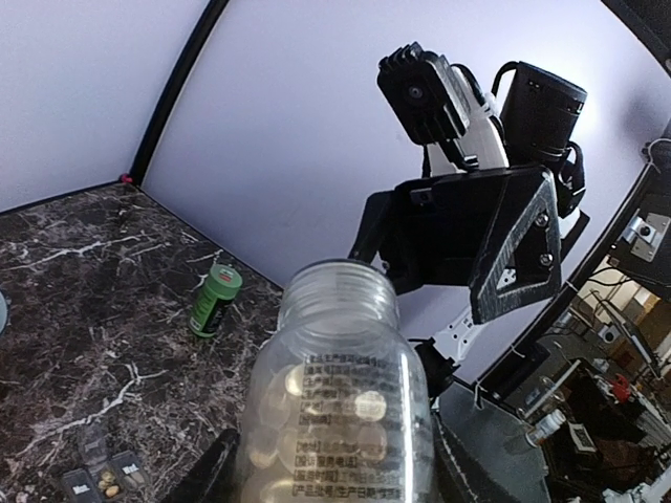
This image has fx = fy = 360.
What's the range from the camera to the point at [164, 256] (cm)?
Depth: 62.1 cm.

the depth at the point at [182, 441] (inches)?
It's roughly 13.9 in from the lens.

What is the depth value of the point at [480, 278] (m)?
That's 0.130 m.

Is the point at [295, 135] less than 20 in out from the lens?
No.

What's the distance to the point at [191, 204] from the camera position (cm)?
Looks like 82.0 cm.

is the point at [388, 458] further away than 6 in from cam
No.

